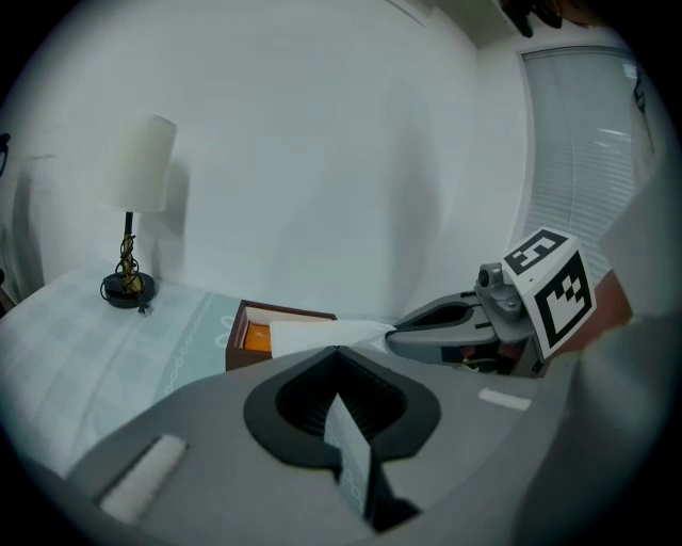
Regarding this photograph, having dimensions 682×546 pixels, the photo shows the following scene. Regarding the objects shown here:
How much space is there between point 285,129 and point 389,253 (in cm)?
49.1

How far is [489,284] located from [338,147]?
0.449 meters

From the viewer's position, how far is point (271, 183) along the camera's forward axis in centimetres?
35.1

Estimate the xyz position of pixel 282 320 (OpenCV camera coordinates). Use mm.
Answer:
(-120, 101, 315)

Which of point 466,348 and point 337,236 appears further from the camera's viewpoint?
point 337,236

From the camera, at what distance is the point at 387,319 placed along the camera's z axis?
663 mm

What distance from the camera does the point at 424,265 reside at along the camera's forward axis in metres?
0.652

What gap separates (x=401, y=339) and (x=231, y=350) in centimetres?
20.2

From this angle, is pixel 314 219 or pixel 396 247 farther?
pixel 396 247

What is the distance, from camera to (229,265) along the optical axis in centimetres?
38.3

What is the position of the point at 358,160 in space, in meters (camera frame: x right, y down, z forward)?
(0.050, -0.315, 0.400)

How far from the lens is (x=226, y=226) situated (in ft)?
1.140

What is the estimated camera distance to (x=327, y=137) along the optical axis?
0.348 meters

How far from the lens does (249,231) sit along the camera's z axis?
375 mm

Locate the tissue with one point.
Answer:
(320, 333)

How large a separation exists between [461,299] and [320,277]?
39.5 centimetres

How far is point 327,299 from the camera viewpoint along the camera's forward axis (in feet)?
1.756
